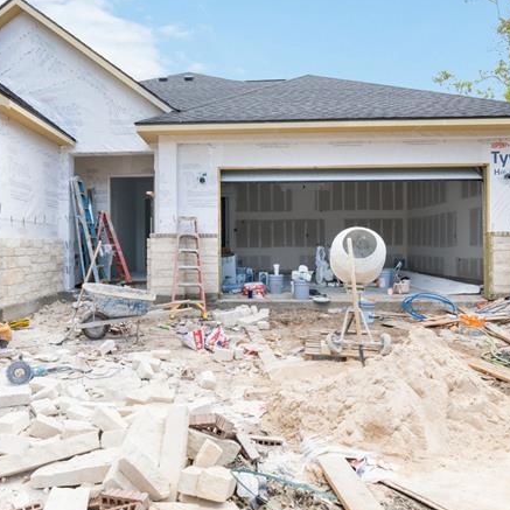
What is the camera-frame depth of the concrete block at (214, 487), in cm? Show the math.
Opposite edges: (196, 484), (236, 484)
True size across the view: about 23.6 cm
Size in the image = 236 - 196 = 40 px
Focal length: about 520 px
Depth = focal length * true size / size in the image = 520 * 23.6 / 40 = 306.8 cm
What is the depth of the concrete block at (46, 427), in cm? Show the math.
Opposite edges: (27, 429), (62, 428)
True size across the view: about 28.1 cm
Size in the image = sqrt((62 - 27)^2 + (429 - 428)^2) = 35 px
Depth = focal length * true size / size in the image = 520 * 28.1 / 35 = 417.5 cm
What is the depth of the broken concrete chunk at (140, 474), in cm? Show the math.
Opposite edges: (121, 454), (168, 497)
True size across the view: about 38.0 cm
Size in the image = sqrt((168 - 121)^2 + (497 - 454)^2) = 64 px
Depth = focal length * true size / size in the image = 520 * 38.0 / 64 = 308.8 cm
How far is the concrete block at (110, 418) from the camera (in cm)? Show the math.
Opposite edges: (94, 420), (125, 420)
True size across the view: about 23.6 cm
Size in the image = 125 - 94 = 31 px
Depth = focal length * true size / size in the image = 520 * 23.6 / 31 = 395.9 cm
